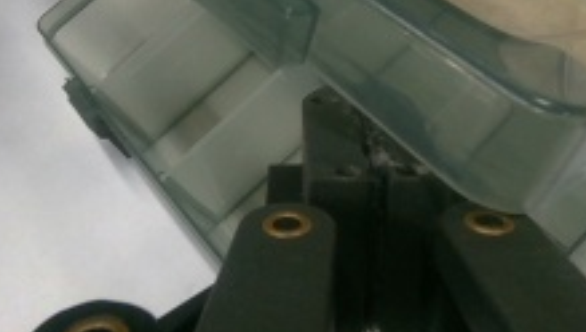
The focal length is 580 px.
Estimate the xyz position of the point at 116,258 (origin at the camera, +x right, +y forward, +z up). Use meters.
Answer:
(-0.066, 0.222, -0.035)

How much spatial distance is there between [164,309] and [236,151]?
6.4 cm

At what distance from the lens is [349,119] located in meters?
0.099

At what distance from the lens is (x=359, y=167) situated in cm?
8.5

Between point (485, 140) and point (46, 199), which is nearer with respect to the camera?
point (485, 140)

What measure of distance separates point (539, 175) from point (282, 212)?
3.3 cm

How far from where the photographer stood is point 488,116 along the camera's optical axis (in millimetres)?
73

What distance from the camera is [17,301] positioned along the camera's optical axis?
0.746 feet

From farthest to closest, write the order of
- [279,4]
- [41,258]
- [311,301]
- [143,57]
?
[41,258], [143,57], [279,4], [311,301]

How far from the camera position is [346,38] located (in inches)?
3.38

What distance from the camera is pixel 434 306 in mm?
79

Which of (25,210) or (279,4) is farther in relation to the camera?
(25,210)

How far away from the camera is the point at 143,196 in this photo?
230mm

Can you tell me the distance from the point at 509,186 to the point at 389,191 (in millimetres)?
16

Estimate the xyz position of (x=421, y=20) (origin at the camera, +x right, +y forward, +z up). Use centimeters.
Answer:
(1.8, 7.8, 2.0)

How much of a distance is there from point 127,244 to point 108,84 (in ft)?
0.201

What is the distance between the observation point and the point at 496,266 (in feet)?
0.219

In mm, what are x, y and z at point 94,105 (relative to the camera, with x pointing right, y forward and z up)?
(-69, 206, 21)

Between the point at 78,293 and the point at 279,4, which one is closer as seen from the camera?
the point at 279,4

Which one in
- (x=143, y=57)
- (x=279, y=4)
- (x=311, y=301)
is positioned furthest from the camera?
(x=143, y=57)

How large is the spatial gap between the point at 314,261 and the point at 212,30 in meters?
0.166

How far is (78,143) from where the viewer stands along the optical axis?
25.1cm
